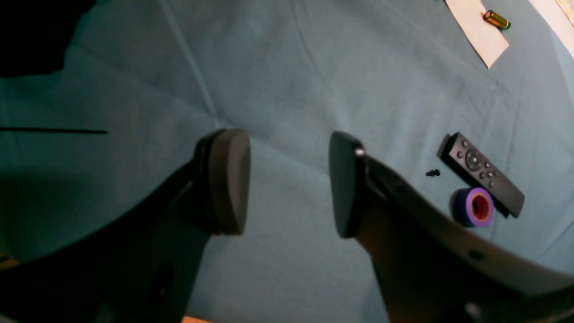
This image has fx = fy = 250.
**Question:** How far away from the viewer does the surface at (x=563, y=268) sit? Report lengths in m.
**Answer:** About 0.405m

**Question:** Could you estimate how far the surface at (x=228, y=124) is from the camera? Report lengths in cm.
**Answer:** About 23.7cm

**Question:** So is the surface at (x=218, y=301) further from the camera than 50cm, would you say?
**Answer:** No

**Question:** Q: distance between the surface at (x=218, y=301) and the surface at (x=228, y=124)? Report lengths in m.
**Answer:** About 0.161m

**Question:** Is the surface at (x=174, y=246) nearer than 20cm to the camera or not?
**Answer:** Yes

